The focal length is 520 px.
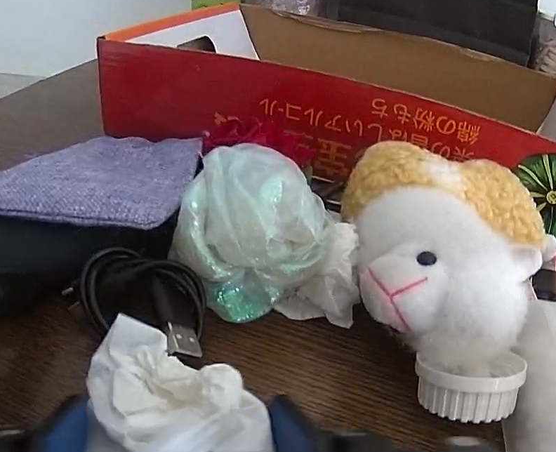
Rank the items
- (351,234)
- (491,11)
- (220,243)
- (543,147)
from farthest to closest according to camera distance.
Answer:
(491,11) > (543,147) > (351,234) > (220,243)

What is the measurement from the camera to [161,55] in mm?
297

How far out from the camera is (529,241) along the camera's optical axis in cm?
22.7

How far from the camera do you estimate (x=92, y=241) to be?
200 millimetres

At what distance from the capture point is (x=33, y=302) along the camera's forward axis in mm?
199

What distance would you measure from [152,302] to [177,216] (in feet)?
0.11

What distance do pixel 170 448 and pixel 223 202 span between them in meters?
0.09

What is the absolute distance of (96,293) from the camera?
7.24 inches

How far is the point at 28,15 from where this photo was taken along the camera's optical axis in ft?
3.06

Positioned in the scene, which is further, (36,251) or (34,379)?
(36,251)

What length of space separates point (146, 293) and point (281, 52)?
14.89 inches

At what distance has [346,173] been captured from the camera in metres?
0.30

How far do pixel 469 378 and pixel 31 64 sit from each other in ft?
3.57

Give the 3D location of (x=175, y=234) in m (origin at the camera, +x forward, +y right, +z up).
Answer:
(0.193, -0.038, -0.003)

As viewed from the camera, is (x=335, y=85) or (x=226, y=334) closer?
(x=226, y=334)

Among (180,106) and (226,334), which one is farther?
(180,106)

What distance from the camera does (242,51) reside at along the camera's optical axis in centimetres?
49.1

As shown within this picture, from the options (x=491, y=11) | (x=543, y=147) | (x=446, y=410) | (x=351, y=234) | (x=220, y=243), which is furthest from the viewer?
(x=491, y=11)

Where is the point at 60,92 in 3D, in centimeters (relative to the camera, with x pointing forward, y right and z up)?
(43.8, -19.3, 12.6)

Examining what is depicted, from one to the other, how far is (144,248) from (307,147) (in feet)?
0.42

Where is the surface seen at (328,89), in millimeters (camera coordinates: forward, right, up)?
(275, 29, 73)

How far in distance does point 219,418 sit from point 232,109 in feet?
0.70

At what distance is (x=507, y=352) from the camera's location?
6.32 inches
